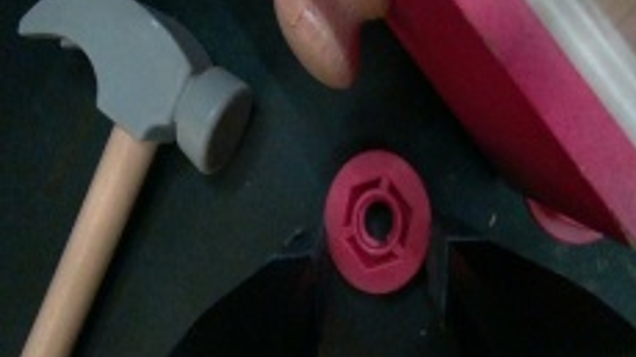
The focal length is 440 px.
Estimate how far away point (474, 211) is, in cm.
14.6
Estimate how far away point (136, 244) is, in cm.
16.5
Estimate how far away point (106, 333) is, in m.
0.165
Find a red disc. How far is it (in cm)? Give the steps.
Position in the image: (377, 211)
Endpoints: (324, 221), (429, 221)
Size in the image = 429 - 324 = 105 px
True size ~ 3.3 cm
Depth = focal length * true size / size in the image = 440 * 3.3 / 105 = 13.8 cm
